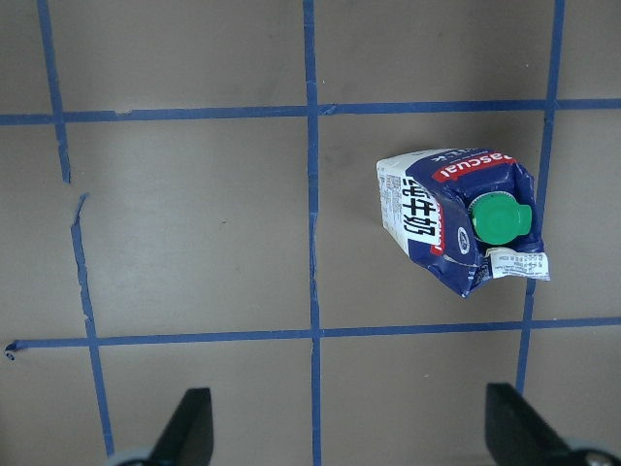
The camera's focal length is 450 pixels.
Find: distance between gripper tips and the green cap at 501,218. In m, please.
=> The green cap at 501,218 lies roughly 0.170 m from the fingertips.
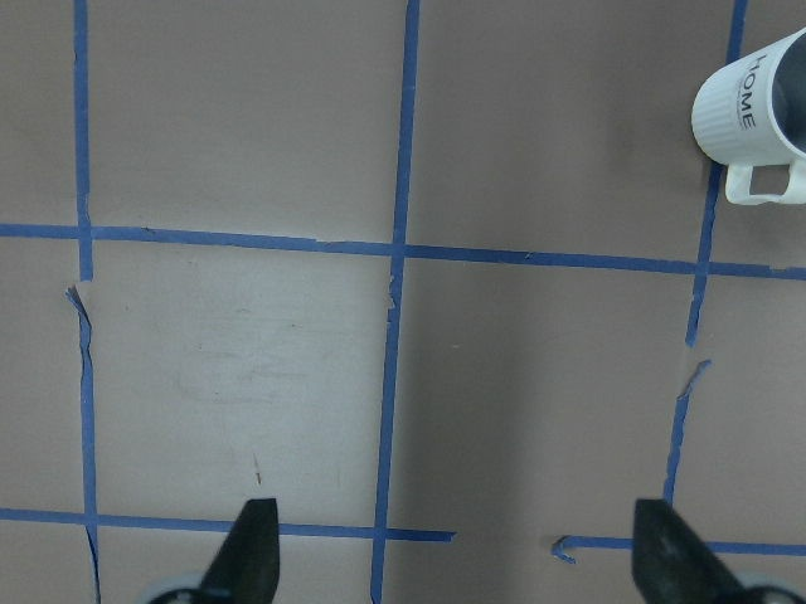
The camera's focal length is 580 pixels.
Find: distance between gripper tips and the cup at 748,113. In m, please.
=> The cup at 748,113 lies roughly 0.343 m from the fingertips.
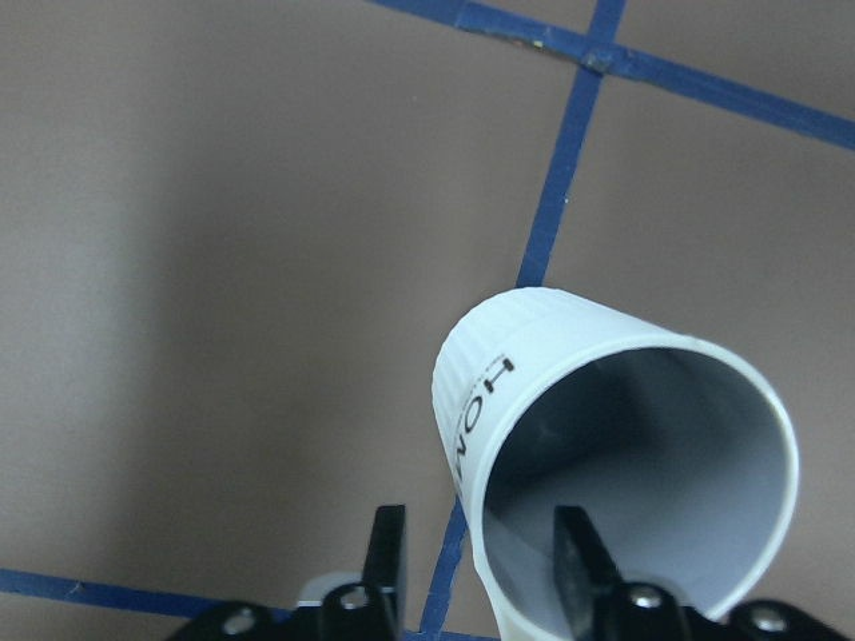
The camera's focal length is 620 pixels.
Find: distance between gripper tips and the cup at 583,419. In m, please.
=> The cup at 583,419 lies roughly 0.099 m from the fingertips.
